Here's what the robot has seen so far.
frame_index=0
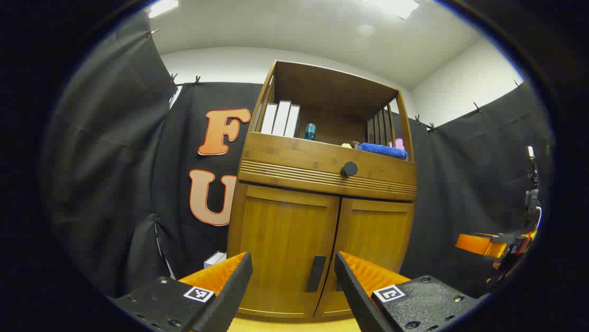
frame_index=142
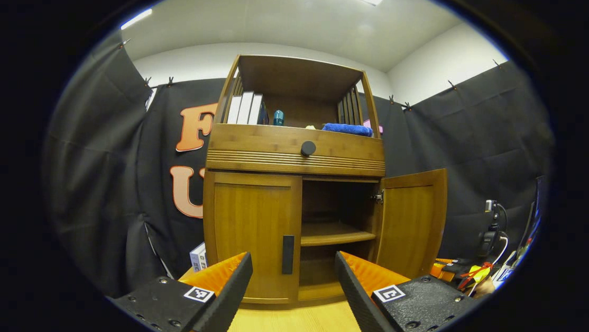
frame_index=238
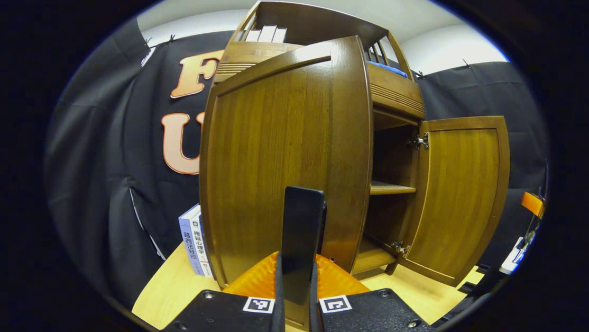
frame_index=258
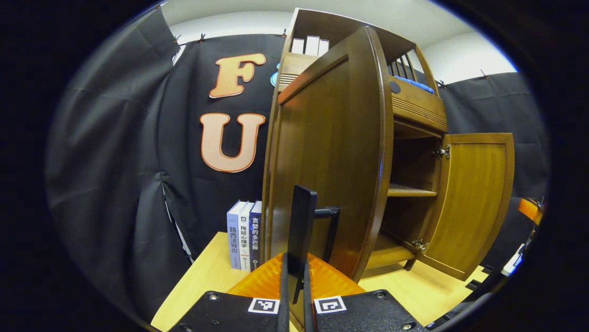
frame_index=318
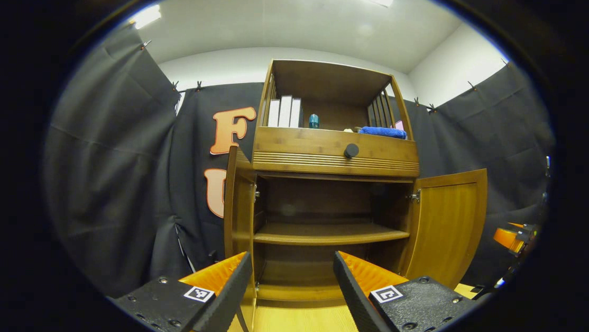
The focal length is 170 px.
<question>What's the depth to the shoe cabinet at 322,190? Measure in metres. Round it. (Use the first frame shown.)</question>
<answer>0.43</answer>
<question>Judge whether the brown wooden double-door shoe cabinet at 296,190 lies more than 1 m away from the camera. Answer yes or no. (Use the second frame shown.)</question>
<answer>no</answer>
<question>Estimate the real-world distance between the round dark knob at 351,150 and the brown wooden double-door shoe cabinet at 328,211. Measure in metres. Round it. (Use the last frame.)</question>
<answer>0.44</answer>
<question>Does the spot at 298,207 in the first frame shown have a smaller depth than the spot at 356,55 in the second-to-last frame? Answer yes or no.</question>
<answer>no</answer>
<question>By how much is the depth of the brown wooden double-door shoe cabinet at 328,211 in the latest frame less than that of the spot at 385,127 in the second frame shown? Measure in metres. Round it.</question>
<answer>0.28</answer>
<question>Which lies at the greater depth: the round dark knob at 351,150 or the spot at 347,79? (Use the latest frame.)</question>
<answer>spot at 347,79</answer>
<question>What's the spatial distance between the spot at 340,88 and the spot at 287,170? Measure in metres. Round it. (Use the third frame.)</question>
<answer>0.10</answer>
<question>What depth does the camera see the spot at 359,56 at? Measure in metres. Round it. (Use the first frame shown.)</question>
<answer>1.76</answer>
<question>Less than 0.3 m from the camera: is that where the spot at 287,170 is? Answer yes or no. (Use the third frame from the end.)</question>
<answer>yes</answer>
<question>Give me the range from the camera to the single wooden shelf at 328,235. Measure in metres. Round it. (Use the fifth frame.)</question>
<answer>0.52</answer>
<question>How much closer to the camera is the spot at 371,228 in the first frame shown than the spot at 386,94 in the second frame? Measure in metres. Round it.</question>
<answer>1.43</answer>
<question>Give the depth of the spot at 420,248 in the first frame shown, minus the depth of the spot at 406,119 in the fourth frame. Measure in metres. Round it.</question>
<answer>0.42</answer>
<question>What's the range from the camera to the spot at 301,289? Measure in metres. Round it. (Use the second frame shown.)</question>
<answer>0.50</answer>
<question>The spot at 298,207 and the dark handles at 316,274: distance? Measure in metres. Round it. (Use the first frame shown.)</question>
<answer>0.22</answer>
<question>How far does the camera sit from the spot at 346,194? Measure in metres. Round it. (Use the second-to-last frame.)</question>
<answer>0.13</answer>
